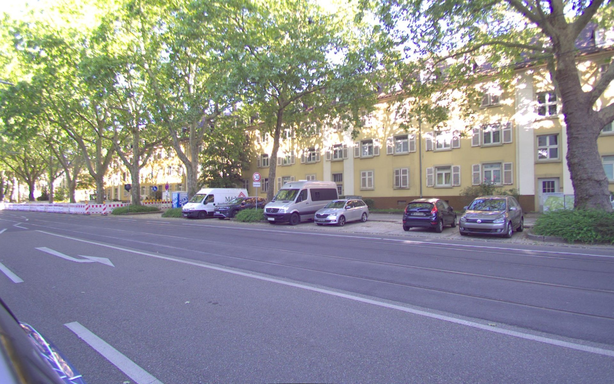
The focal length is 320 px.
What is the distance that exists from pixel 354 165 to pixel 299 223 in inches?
550

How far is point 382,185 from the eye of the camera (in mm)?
29255

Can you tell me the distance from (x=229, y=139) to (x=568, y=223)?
3226cm

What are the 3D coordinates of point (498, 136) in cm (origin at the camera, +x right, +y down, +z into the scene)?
(1478, -399, 2407)

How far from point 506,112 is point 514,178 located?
15.6 ft

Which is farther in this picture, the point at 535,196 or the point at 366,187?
the point at 366,187

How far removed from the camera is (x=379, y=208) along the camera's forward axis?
29.4 m

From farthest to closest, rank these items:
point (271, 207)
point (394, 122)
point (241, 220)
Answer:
point (394, 122) → point (241, 220) → point (271, 207)

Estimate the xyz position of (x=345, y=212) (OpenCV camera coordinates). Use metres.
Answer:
(2.39, 1.15, 17.80)

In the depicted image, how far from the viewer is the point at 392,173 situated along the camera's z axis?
28594 millimetres

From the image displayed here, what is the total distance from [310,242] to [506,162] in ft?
64.6

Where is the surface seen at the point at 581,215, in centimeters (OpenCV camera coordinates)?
(945, 82, 1079)

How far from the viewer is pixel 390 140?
2874 cm

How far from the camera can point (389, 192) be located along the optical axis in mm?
28829

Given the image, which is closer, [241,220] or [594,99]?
[594,99]

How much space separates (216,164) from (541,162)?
31.2 meters

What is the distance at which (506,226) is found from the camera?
1180cm

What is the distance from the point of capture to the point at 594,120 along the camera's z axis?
38.1 feet

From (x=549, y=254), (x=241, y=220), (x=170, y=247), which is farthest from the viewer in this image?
(x=241, y=220)

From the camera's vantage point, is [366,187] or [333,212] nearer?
[333,212]

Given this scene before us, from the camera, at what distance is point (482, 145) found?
24.2 metres

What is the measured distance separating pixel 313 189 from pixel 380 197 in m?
11.4

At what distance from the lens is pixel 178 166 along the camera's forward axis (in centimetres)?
5019
